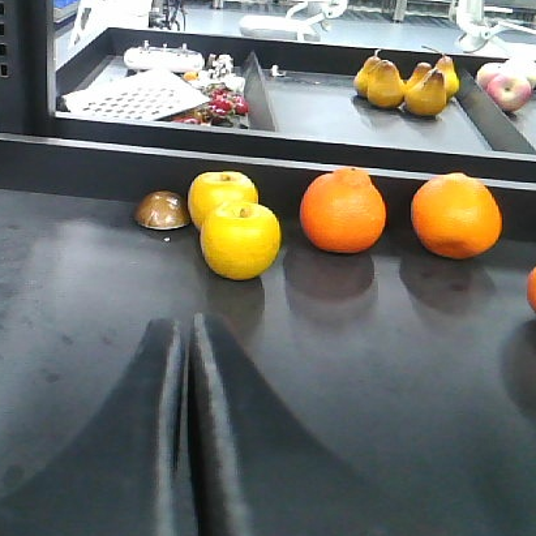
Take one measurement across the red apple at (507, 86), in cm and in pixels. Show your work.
Actual size ≈ 8.5 cm
Edge pixels: (496, 75), (524, 103)
Size in the image = √((524 - 496)² + (103 - 75)²) = 40 px
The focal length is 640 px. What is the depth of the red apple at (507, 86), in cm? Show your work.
Depth = focal length · actual size / size in the image = 640 · 8.5 / 40 = 136.0 cm
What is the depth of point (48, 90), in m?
0.886
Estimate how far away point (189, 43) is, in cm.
158.3
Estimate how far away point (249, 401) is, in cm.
8.6
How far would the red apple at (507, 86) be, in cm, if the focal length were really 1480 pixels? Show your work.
Depth = focal length · actual size / size in the image = 1480 · 8.5 / 40 = 314.5 cm
